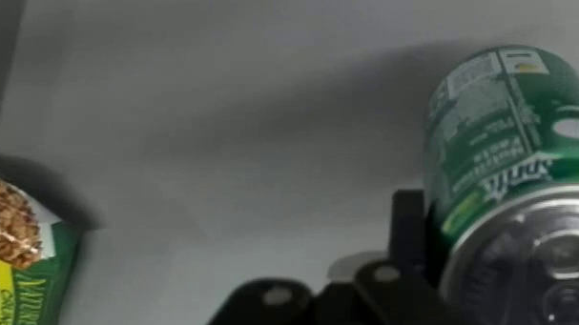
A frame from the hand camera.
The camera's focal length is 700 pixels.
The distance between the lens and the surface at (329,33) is 269mm.
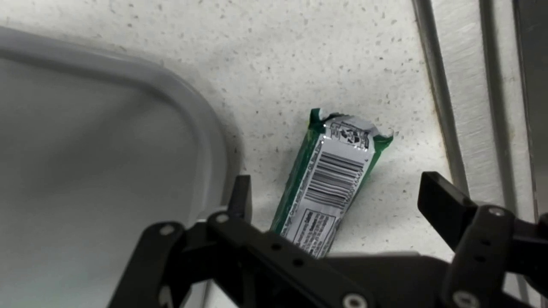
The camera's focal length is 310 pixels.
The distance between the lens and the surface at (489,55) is 170mm.
